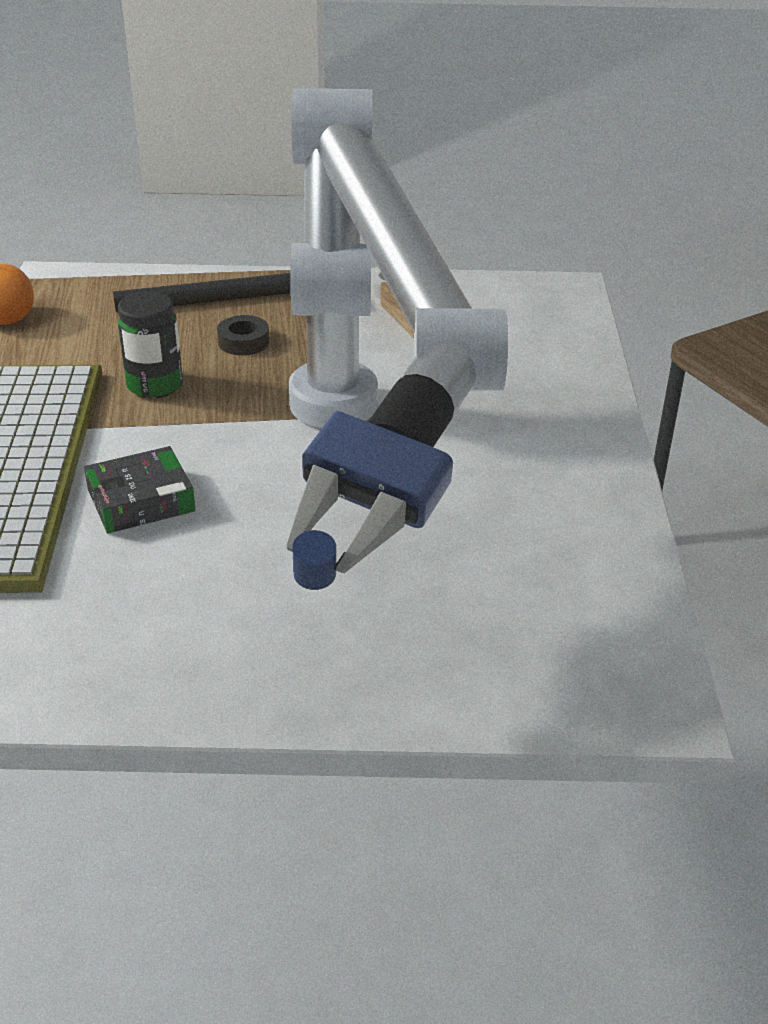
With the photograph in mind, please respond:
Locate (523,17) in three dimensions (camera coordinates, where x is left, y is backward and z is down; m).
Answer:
(-0.608, -5.319, -2.155)

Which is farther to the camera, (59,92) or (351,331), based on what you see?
(59,92)

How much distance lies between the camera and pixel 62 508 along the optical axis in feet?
3.71

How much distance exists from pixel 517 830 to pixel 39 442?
3.502 ft

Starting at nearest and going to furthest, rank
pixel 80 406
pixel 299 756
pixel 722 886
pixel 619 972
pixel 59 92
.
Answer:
1. pixel 299 756
2. pixel 80 406
3. pixel 619 972
4. pixel 722 886
5. pixel 59 92

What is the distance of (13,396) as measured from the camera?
1.27 meters

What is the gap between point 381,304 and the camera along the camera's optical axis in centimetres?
146.4

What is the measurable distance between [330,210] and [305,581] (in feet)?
1.42

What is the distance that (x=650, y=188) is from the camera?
3.89m

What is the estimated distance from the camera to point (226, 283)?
4.770 ft

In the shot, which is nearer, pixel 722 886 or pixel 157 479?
pixel 157 479

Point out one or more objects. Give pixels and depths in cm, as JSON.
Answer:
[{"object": "jar", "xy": [150, 344], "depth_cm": 125.2}]

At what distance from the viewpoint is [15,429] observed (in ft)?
4.01

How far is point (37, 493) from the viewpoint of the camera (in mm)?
1140

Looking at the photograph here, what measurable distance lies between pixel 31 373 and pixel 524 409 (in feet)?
1.73

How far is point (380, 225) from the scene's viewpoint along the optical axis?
109.6 centimetres

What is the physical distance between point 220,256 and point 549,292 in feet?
7.00

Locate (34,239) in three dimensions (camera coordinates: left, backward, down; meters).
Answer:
(1.014, -3.542, -0.791)
